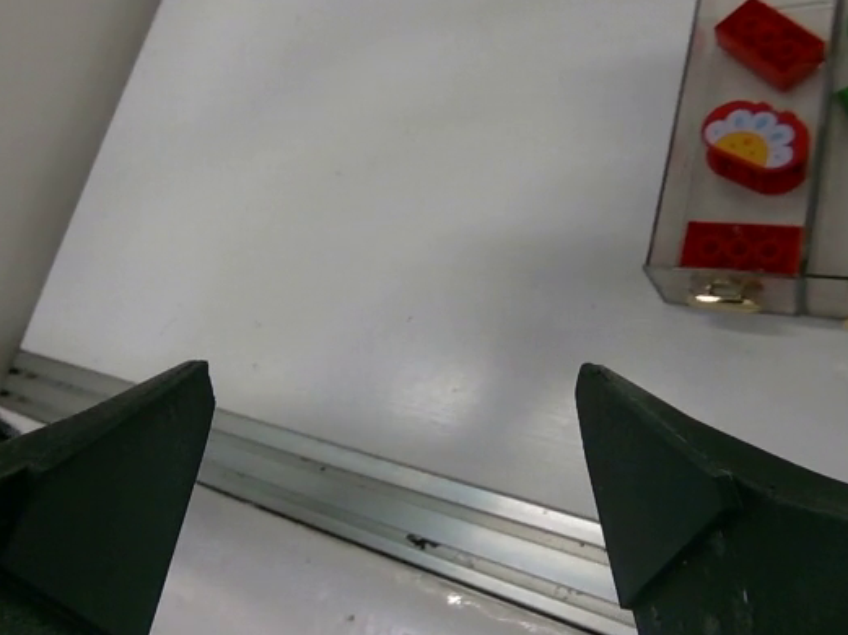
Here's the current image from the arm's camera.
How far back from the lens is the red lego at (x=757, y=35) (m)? Its depth is about 0.416 metres.
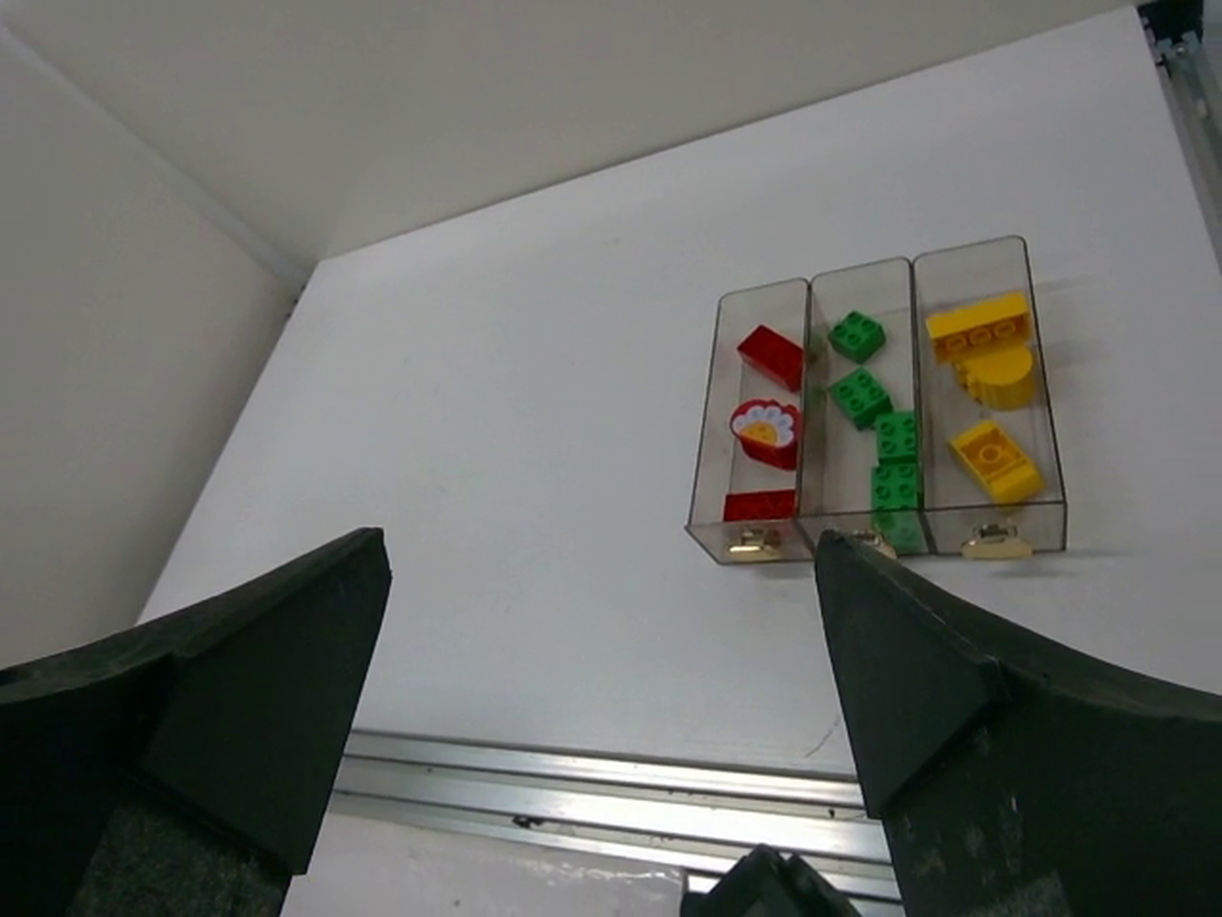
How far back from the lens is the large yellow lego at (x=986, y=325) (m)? Its depth is about 0.515 metres.
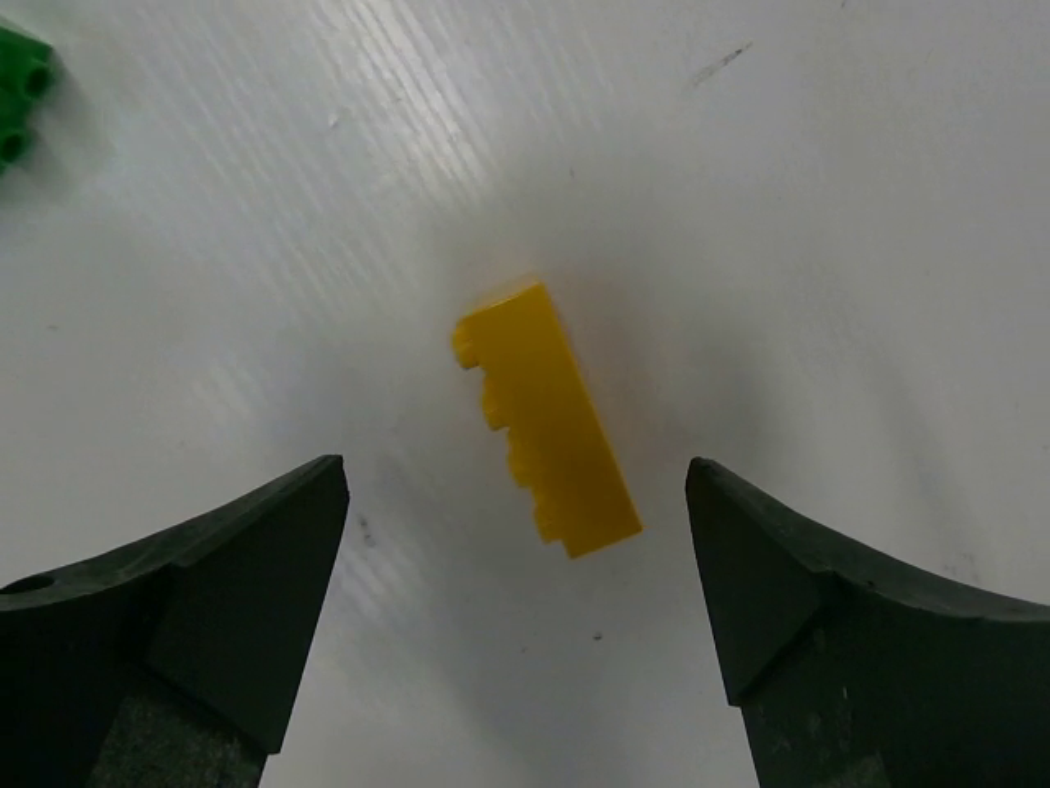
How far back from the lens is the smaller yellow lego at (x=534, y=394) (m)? Its depth is about 0.153 metres.
